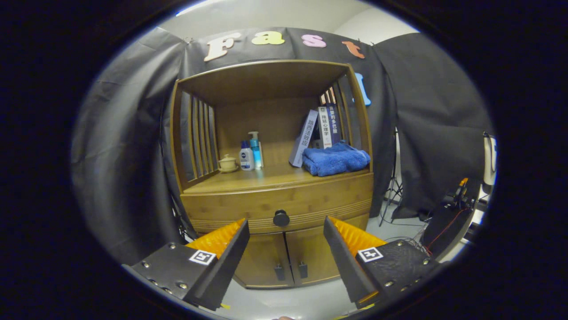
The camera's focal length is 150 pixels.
Judging from the image, how far is the surface at (278, 182) from the shut drawer at pixel (277, 201) in inches? 2.3 inches
Which of the blue towel at pixel (336, 158) and the worktop at pixel (266, 178) is the camera farther from? the worktop
What's the distance from my viewpoint to the surface at (176, 103) in inches? 11.5 inches
how far behind the surface at (290, 213), depth-wise, is the surface at (243, 159) in inches? 9.5 inches
